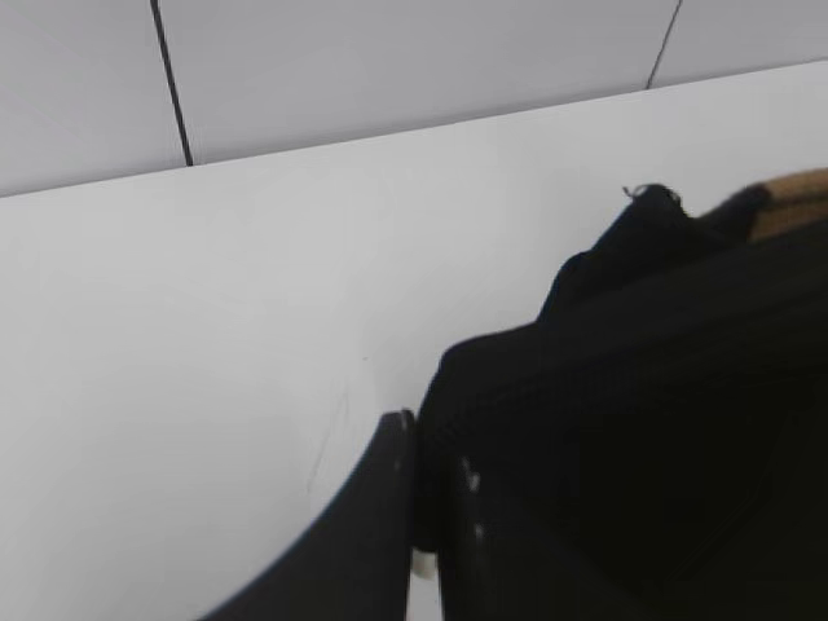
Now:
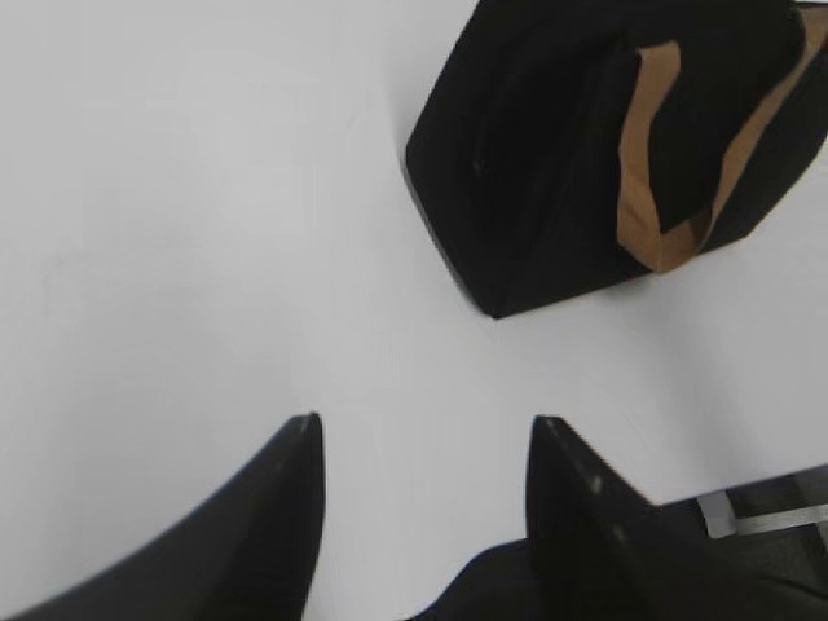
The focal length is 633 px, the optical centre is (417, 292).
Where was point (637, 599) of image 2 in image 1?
on the gripper
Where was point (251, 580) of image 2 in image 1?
on the gripper
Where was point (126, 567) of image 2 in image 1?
on the gripper
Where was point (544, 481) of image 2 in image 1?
on the gripper
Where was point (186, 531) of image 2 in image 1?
on the gripper
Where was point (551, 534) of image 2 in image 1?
on the gripper
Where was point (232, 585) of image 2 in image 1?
on the gripper
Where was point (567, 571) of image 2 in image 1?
on the gripper
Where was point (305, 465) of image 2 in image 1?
on the gripper
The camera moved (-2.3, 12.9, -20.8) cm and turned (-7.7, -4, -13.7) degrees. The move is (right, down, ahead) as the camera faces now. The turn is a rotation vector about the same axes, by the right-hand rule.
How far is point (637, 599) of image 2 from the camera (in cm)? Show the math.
Same point in image 1: it moves with the camera, so can't triangulate
Depth ≈ 6.8 cm
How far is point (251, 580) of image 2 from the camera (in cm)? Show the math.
Same point in image 1: it moves with the camera, so can't triangulate
Depth ≈ 7.2 cm
